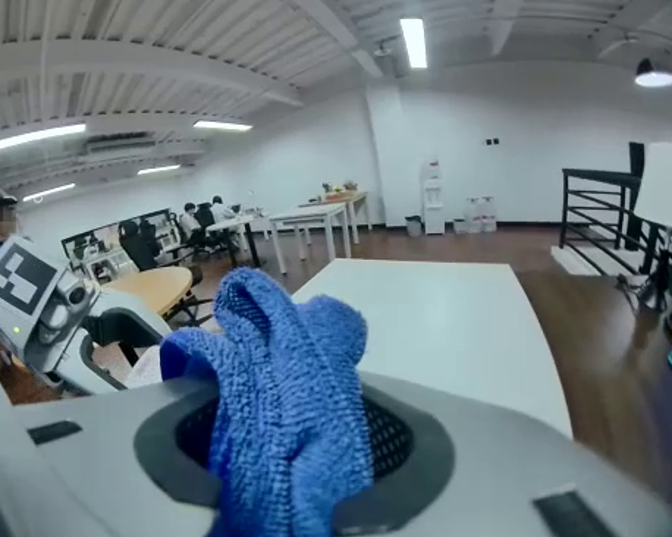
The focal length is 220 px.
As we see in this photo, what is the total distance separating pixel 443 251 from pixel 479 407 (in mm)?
3030

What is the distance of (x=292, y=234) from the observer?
471.4cm

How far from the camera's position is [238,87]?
238.0 cm

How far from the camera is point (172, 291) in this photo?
2.527 ft

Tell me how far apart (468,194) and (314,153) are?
2811mm

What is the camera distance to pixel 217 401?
0.208 feet

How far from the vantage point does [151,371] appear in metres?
0.153

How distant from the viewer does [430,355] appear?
37.0cm

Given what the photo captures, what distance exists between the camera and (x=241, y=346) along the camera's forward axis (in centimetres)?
6.9

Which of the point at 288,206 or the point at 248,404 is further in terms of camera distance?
the point at 288,206

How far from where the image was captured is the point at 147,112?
2.357 meters

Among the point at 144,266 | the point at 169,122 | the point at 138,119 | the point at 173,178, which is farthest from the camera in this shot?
the point at 173,178

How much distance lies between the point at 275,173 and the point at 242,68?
7.400 feet

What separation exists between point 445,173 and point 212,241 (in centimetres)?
428.2

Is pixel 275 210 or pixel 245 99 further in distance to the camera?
pixel 275 210

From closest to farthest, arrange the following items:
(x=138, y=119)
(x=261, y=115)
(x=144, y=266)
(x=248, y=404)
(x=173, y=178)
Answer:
(x=248, y=404)
(x=144, y=266)
(x=138, y=119)
(x=261, y=115)
(x=173, y=178)

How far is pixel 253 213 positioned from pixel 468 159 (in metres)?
3.599

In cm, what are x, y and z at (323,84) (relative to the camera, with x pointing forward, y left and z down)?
(334.4, 10.3, -340.7)

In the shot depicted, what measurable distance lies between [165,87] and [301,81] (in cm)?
235.9

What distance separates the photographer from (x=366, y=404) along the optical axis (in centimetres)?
7.3

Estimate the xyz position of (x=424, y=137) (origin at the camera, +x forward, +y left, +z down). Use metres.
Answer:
(3.136, -1.474, -2.036)

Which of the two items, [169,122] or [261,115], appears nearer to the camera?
[169,122]

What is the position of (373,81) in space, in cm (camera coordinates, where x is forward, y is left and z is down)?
(292.5, -72.9, -299.5)
